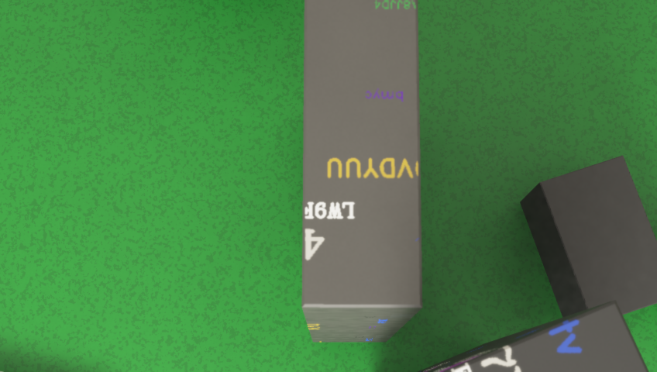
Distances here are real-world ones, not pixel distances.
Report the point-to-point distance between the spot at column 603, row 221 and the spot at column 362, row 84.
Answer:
7.1 inches
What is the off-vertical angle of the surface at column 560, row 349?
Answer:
90°
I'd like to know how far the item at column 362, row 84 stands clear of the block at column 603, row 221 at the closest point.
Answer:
2.5 inches
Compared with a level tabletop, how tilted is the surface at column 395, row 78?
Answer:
0°
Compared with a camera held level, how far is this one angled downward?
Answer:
78°
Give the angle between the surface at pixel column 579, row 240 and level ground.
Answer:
0°
